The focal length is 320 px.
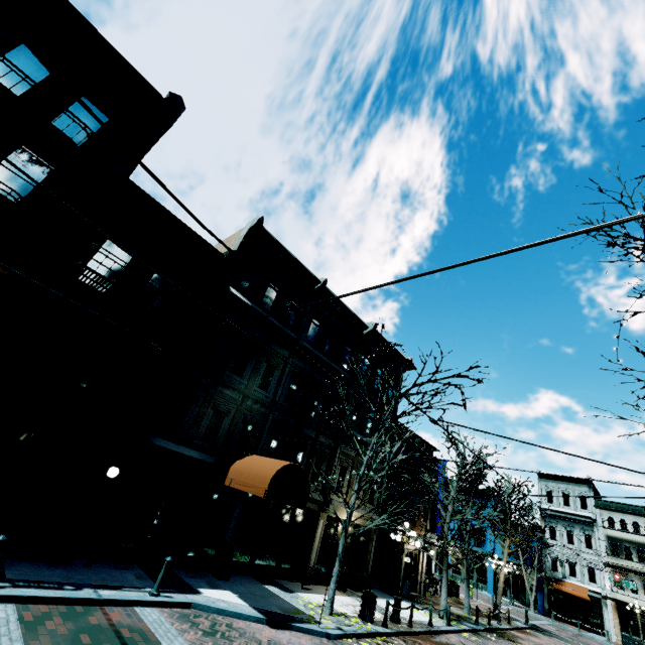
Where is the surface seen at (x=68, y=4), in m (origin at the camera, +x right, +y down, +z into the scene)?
(-8.46, -10.58, 10.73)

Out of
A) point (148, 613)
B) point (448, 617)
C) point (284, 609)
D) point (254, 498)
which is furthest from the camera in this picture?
point (448, 617)

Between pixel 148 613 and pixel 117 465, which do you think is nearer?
pixel 148 613

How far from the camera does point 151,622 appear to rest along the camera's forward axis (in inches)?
300

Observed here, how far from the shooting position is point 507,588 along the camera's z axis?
37562 mm

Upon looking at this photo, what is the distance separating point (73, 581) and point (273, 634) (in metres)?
5.47

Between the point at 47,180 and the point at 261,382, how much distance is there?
35.1ft

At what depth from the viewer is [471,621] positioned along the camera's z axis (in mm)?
18625

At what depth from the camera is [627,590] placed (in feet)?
104

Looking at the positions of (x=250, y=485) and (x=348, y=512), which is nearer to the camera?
(x=250, y=485)

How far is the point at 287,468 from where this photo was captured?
426 inches

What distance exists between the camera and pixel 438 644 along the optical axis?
42.4 ft

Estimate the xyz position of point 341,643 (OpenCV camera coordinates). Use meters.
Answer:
(0.57, 9.88, 9.93)

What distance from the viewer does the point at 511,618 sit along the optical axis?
24734 mm

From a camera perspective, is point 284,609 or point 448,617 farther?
point 448,617

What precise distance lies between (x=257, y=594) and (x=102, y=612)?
587cm

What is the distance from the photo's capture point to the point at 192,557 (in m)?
11.9

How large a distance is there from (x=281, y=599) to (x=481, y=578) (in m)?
39.8

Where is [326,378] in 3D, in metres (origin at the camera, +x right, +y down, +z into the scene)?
(0.20, 3.23, 18.61)

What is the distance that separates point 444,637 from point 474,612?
11.2 metres

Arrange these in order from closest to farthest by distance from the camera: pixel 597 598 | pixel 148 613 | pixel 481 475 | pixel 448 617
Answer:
pixel 148 613
pixel 448 617
pixel 481 475
pixel 597 598

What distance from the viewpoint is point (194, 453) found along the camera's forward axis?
484 inches

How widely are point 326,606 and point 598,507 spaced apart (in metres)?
40.0
